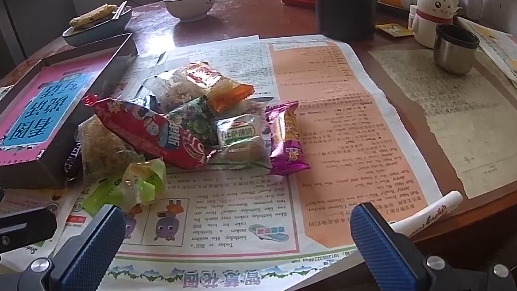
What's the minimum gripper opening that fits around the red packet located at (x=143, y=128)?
3.2 cm
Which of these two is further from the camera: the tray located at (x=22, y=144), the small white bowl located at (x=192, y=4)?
the small white bowl
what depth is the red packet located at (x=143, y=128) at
19.7 cm
